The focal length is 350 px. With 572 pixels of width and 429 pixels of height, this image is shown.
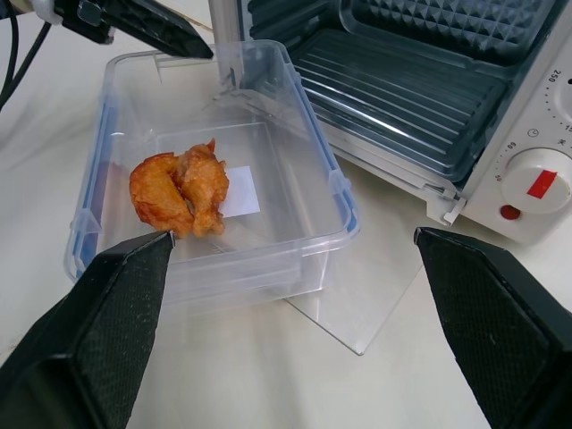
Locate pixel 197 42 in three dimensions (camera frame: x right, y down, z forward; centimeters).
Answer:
(-6.5, -13.3, 27.3)

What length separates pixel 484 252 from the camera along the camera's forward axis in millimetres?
74

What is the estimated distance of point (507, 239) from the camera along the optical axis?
25.1 centimetres

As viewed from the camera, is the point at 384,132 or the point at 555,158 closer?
the point at 555,158

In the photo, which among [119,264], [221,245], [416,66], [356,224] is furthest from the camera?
[416,66]

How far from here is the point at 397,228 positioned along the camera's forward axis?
0.263 m

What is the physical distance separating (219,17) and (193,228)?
7.51 inches

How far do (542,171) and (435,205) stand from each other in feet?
0.235

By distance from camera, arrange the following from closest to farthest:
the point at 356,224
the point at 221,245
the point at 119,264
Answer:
the point at 119,264 < the point at 356,224 < the point at 221,245

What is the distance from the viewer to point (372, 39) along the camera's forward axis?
15.95 inches

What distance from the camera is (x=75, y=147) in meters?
0.355

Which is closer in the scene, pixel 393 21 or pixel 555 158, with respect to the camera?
pixel 555 158

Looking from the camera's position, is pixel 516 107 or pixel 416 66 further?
pixel 416 66

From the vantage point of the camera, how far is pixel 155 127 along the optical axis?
0.343m

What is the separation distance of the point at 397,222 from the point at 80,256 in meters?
0.210

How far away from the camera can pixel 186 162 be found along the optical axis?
0.246 meters

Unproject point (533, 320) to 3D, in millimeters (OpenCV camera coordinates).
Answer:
(43, 18, 59)

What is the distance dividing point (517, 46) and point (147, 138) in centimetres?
36.5

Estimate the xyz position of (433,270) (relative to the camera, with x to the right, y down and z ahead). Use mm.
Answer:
(41, 15, 93)

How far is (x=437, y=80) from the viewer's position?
0.340 metres

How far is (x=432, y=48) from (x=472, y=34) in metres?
0.041

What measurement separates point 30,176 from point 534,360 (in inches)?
15.61

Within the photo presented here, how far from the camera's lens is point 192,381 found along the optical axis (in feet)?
0.683
